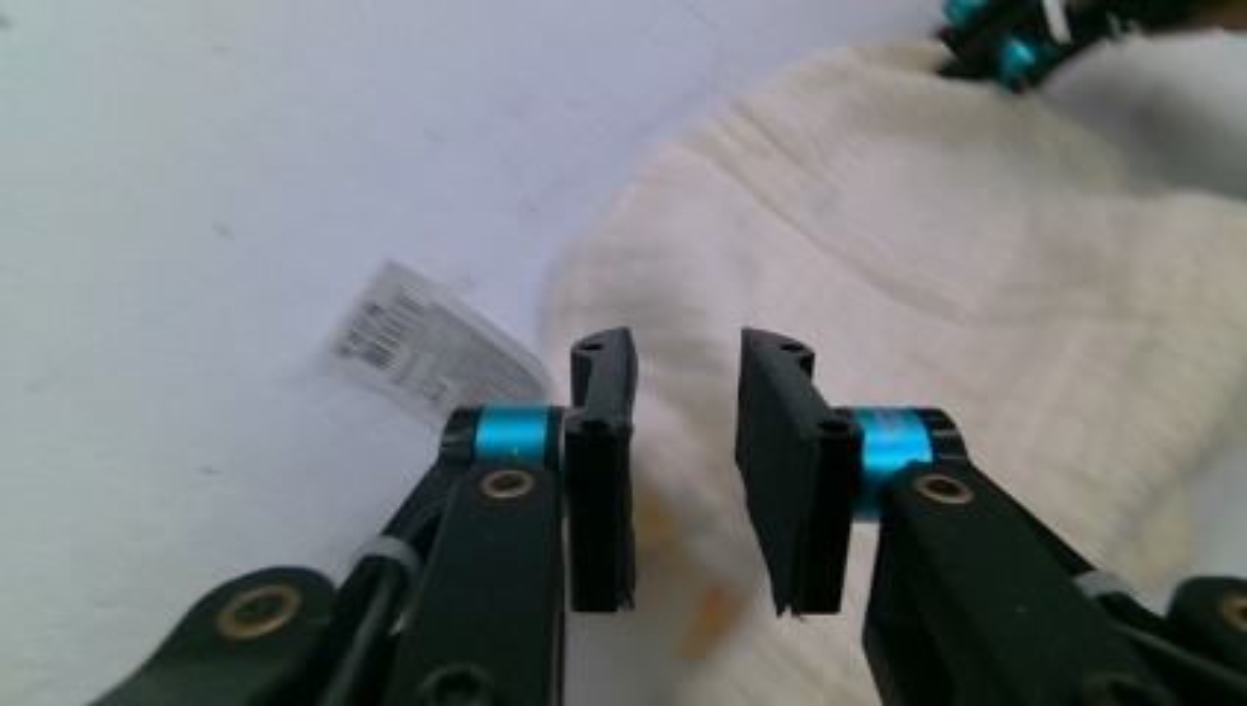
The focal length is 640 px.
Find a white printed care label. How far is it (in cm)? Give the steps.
Location: (422, 348)
Opposite edges: (410, 411), (475, 313)
Apparent size = √((475 - 410)² + (411 - 313)²) = 118 px
Actual size ≈ 3.1 cm
Distance from the camera = focal length × actual size / apparent size = 640 × 3.1 / 118 = 16.8 cm
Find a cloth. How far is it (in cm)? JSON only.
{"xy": [889, 216], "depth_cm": 21.4}
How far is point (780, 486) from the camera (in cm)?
8.5
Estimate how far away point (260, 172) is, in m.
0.176
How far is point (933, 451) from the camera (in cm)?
8.0
